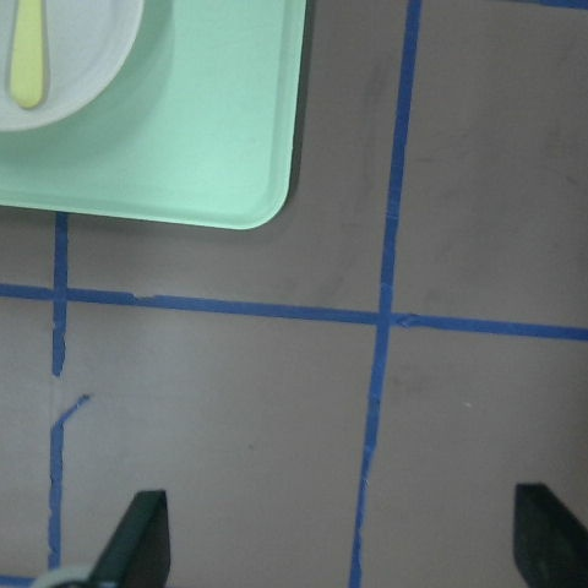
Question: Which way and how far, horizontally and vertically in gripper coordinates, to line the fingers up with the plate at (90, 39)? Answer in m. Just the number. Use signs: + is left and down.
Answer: [+0.156, -0.210]

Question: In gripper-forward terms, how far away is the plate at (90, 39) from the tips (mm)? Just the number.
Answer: 254

